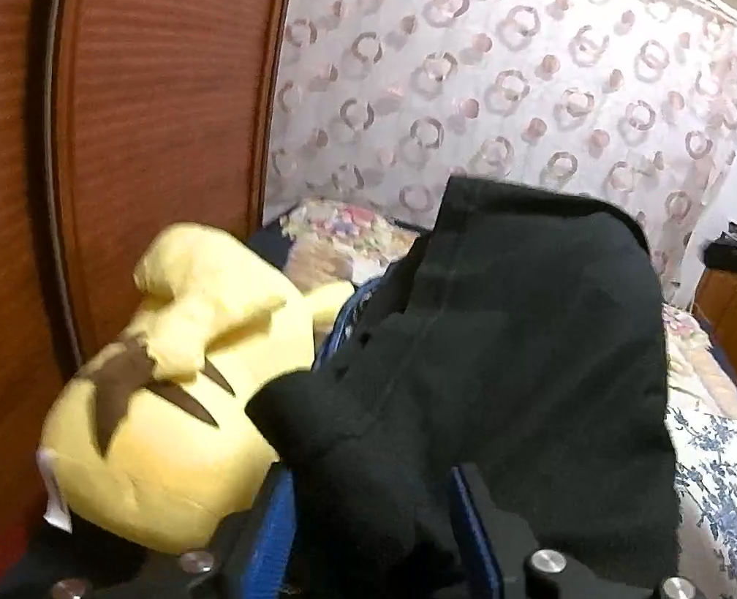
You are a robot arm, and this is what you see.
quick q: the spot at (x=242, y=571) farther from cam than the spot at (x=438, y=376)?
no
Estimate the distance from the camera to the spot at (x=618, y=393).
6 inches
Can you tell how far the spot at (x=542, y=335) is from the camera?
8 inches
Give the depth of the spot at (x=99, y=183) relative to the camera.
22 inches
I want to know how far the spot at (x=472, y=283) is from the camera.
9 inches
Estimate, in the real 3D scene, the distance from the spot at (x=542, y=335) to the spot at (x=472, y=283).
2 inches
